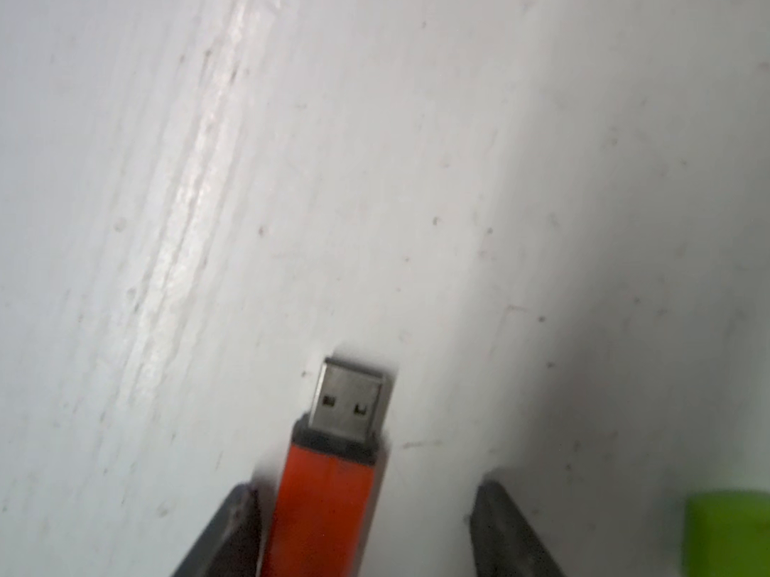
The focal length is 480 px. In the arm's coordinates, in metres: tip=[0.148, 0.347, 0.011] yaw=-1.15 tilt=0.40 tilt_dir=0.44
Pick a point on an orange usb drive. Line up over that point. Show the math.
Orange usb drive: pixel (322, 540)
Spot straight below the gripper: (367, 511)
Gap right in the picture ≈ -0.008 m
Gap up in the picture ≈ -0.003 m
Picture right, in the arm's axes = (cos(yaw), sin(yaw)) = (cos(-1.15), sin(-1.15)) = (0.408, -0.913)
Picture up, in the arm's axes = (-sin(yaw), cos(yaw)) = (0.913, 0.408)
Move = gap right · picture right + gap up · picture up = -0.008 · (0.408, -0.913) + (-0.003) · (0.913, 0.408) = (-0.006, 0.006) m
Target = tip + move = (0.148, 0.347) + (-0.006, 0.006) = (0.142, 0.353) m
Length of the move = √((-0.006)² + 0.006²) = 0.008 m
Already lined up (within 0.02 m)? 0.008 < 0.02, so yes
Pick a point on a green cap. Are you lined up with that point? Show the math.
Green cap: pixel (743, 548)
Spot straight below the gripper: (367, 511)
Gap right in the picture ≈ 0.070 m
Gap up in the picture ≈ -0.002 m
Picture right, in the arm's axes = (cos(yaw), sin(yaw)) = (cos(-1.15), sin(-1.15)) = (0.408, -0.913)
Picture up, in the arm's axes = (-sin(yaw), cos(yaw)) = (0.913, 0.408)
Move = gap right · picture right + gap up · picture up = 0.070 · (0.408, -0.913) + (-0.002) · (0.913, 0.408) = (0.027, -0.065) m
Target = tip + move = (0.148, 0.347) + (0.027, -0.065) = (0.175, 0.282) m
Length of the move = √(0.027² + (-0.065)²) = 0.070 m
Lined up (within 0.02 m)? 0.070 ≥ 0.02, so no
